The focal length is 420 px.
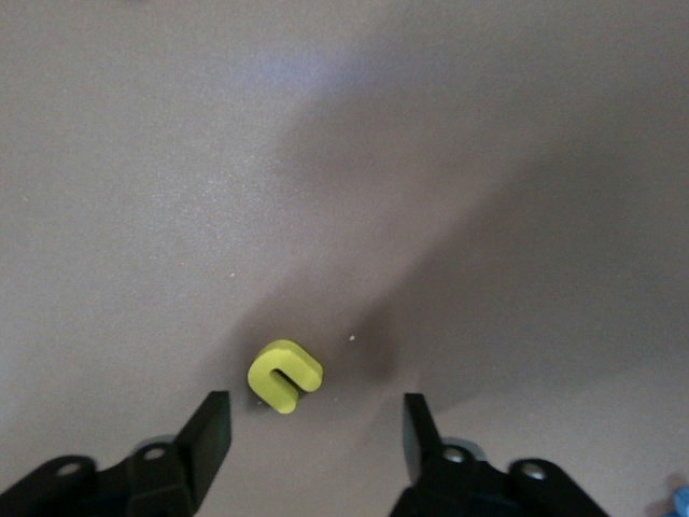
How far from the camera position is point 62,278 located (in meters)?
0.16

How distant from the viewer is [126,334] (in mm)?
164

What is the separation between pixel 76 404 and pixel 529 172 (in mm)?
200

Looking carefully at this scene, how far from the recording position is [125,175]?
148mm

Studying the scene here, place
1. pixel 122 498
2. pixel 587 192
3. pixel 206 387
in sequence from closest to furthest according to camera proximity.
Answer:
pixel 122 498 < pixel 587 192 < pixel 206 387

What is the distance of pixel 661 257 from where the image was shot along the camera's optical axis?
148 mm

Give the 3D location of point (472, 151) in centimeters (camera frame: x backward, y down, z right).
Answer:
(-14.2, -3.7, 4.3)

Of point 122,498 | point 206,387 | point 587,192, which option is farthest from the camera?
point 206,387

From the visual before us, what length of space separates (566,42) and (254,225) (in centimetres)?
12.0

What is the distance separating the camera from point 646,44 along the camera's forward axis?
0.13m

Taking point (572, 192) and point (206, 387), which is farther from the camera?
point (206, 387)

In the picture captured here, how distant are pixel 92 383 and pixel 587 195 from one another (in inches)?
8.05

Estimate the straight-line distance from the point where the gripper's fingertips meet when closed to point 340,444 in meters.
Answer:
0.02

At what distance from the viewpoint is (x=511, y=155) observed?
14.2cm

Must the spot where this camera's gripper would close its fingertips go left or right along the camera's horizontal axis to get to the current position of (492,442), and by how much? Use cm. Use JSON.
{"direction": "right", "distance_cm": 7.0}

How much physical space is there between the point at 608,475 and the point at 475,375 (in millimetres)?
74

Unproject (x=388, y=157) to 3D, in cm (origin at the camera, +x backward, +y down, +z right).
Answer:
(-14.3, -3.5, 1.4)

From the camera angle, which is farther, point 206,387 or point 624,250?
point 206,387

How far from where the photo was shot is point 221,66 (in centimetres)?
13.8

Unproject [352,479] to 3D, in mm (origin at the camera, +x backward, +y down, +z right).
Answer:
(-177, 94, 2)

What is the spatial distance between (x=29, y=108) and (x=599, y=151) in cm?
19.7

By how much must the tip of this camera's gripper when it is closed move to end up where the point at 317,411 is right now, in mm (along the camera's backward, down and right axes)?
(-6, 2, -1)

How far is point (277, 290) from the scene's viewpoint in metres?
0.16

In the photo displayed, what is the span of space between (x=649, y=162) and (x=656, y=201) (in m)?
0.01

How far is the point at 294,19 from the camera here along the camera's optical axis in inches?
5.26

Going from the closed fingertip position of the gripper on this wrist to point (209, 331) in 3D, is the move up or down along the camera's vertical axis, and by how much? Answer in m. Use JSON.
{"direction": "up", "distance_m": 0.032}
